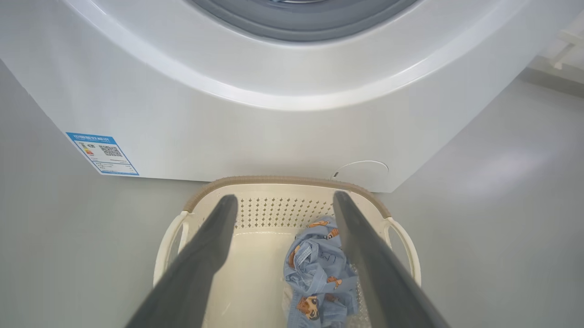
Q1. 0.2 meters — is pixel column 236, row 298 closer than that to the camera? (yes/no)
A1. no

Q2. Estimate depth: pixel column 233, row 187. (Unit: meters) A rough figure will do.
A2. 0.31

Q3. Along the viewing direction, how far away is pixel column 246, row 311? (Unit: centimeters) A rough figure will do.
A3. 36

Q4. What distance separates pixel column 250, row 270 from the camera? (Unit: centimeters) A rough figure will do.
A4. 39

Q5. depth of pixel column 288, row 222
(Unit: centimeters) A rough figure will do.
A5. 40

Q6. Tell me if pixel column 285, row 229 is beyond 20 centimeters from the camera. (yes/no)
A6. yes

